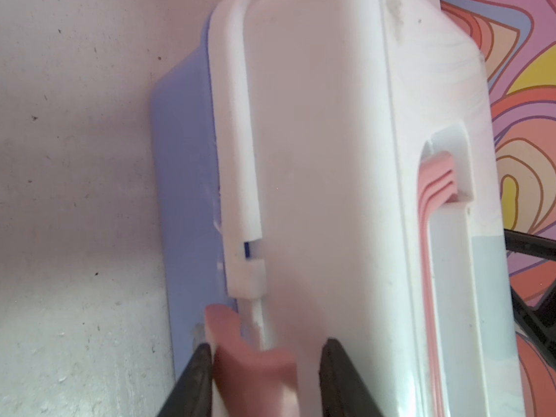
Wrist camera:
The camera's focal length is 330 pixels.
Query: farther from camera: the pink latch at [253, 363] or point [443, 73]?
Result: Point [443, 73]
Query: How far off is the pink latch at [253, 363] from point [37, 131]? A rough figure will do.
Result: 13 centimetres
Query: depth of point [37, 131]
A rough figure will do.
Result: 14 centimetres
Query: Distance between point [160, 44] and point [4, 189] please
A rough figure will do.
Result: 10 centimetres
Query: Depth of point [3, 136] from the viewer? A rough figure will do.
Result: 13 centimetres
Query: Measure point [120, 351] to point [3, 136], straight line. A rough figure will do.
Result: 10 centimetres
